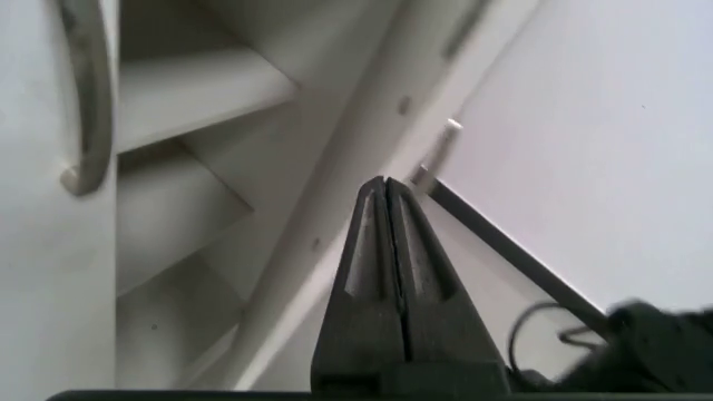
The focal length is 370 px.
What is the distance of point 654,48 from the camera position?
859 millimetres

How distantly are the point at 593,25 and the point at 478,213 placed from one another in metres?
0.598

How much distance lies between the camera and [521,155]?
1116 mm

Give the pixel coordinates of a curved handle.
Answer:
(90,100)

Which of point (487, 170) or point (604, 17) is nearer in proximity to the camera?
point (604, 17)

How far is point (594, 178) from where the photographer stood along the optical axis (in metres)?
1.057

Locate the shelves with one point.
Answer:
[191,95]

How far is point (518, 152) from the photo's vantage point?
3.655 feet

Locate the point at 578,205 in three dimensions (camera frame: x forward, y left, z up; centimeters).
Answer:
(108.9, -67.8, 0.1)

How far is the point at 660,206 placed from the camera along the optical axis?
973 mm

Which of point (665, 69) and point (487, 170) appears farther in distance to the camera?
point (487, 170)

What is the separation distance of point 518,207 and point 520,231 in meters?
0.076

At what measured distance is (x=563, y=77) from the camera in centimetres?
97.3

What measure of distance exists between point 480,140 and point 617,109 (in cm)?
36.2

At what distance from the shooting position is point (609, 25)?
0.881 meters

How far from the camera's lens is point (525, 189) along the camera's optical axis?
3.748 feet

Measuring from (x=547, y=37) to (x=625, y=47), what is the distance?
182mm

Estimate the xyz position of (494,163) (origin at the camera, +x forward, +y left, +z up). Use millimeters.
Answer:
(1163, -447, 138)
